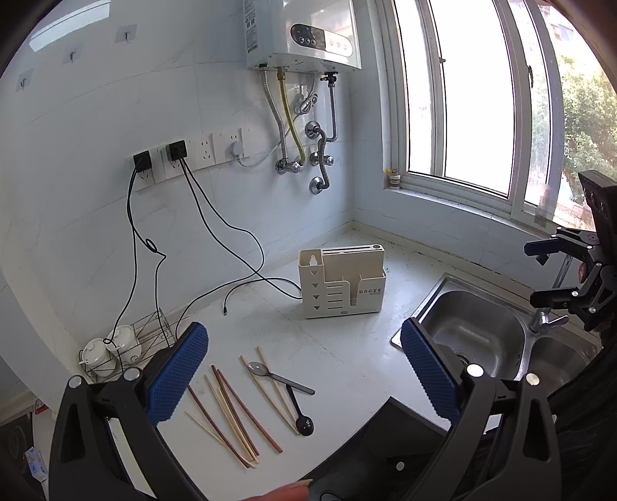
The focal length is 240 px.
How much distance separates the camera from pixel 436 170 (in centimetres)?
77.5

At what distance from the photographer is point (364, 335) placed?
55.4cm

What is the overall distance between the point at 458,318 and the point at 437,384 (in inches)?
30.74

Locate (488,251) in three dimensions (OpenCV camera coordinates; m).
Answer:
(0.627, -0.024, 0.635)

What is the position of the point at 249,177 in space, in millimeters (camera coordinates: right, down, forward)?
(-164, -241, 662)

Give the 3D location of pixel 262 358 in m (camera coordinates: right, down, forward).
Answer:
(-0.102, 0.238, 0.522)

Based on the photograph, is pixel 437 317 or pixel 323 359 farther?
pixel 437 317

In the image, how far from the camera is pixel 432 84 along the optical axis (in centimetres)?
60.5

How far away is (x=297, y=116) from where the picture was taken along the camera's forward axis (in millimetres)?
663

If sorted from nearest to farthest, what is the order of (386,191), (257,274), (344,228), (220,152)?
(220,152), (257,274), (386,191), (344,228)

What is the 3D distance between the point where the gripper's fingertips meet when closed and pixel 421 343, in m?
0.07

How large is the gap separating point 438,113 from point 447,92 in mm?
104

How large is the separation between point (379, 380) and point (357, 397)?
62 millimetres

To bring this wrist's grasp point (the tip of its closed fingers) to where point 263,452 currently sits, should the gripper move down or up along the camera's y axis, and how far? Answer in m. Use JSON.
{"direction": "down", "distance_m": 0.322}

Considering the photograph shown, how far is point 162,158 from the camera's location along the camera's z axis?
468 mm

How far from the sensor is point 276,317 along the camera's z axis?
0.64 metres

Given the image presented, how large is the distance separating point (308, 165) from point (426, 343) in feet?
2.60

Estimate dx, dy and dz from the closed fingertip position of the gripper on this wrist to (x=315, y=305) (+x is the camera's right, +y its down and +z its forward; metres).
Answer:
(0.027, 0.085, 0.468)

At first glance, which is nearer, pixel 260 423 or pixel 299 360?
pixel 260 423

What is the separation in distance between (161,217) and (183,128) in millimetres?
239

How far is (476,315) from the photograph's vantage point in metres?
0.63

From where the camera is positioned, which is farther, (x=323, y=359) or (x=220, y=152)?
(x=220, y=152)

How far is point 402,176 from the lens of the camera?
33.89 inches

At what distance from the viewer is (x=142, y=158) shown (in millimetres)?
386

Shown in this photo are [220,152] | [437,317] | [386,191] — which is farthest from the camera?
[386,191]

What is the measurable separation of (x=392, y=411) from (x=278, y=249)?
2.071 ft

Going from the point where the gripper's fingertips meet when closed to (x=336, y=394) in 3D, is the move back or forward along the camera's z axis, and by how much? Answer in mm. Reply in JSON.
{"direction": "forward", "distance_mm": 297}
